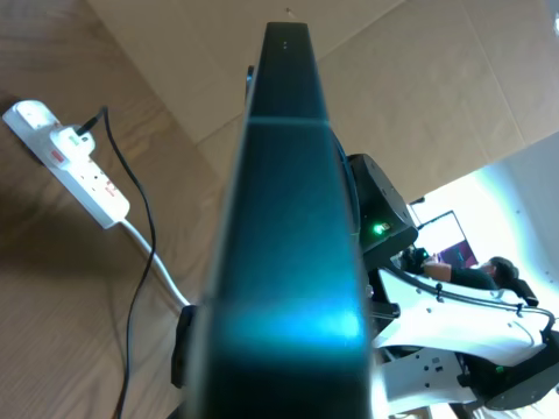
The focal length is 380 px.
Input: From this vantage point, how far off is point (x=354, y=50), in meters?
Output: Approximately 0.811 meters
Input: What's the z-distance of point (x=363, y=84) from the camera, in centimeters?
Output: Approximately 83.6 centimeters
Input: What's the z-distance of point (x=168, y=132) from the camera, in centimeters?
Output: Approximately 86.6 centimeters
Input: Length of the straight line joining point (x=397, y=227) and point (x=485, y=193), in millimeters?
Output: Approximately 3834 millimeters
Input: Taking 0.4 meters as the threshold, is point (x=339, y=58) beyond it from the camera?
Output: Yes
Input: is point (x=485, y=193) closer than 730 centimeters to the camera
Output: Yes
